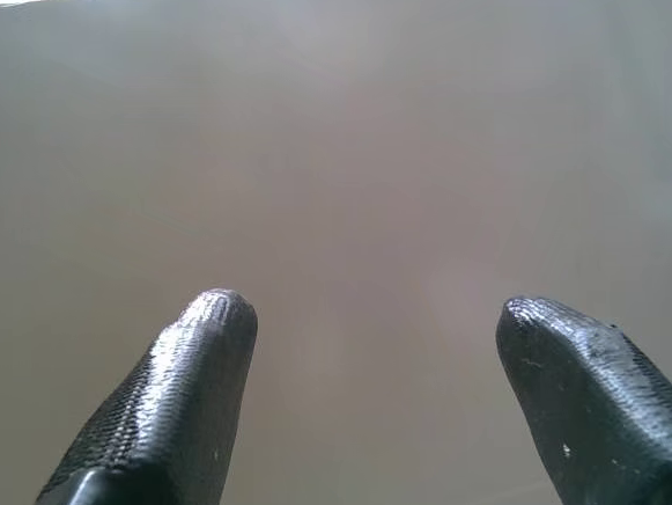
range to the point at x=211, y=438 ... 70 mm
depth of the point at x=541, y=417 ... 81 mm
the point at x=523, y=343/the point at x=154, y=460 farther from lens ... the point at x=523, y=343
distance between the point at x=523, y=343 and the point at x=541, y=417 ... 14 mm
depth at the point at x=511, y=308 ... 92 mm
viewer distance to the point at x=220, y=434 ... 75 mm
